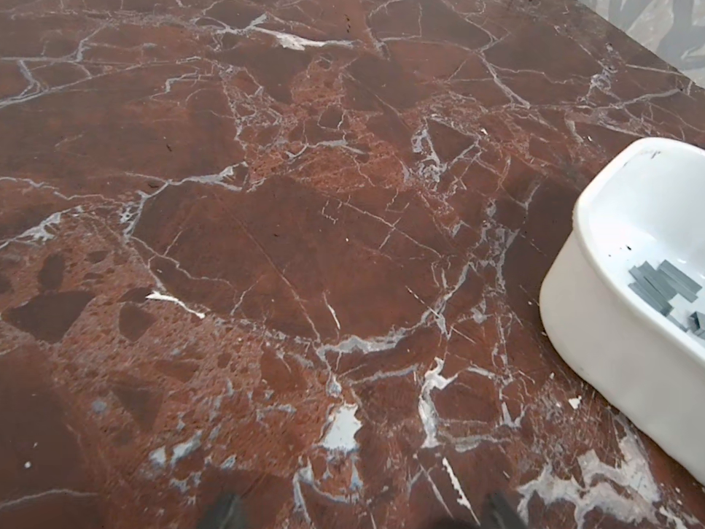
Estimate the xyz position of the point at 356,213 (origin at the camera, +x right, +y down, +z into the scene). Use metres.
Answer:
(0.003, -0.028, 0.287)

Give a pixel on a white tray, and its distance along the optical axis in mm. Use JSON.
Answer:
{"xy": [649, 395], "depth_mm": 217}

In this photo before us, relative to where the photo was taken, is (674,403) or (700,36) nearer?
(674,403)

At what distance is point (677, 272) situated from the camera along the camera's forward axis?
12.16 inches

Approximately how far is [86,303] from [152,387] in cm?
4.9

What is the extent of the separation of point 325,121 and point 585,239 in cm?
18.8

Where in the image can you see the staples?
[657, 289]

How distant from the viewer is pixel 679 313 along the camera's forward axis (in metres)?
0.292

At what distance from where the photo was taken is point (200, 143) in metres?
0.293

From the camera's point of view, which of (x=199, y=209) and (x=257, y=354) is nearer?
(x=257, y=354)

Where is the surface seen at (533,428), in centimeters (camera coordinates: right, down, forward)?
(8.4, 7.0, 22.9)

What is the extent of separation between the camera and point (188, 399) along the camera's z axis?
201mm

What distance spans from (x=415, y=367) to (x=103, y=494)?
0.133 metres

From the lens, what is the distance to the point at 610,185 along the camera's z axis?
256mm

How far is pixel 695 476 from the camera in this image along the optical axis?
8.92 inches

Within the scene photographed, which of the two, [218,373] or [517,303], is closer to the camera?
[218,373]

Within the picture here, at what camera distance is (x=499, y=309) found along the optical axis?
0.881 ft

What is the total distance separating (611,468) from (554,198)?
17.5 cm

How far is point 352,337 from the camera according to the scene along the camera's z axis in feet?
0.775
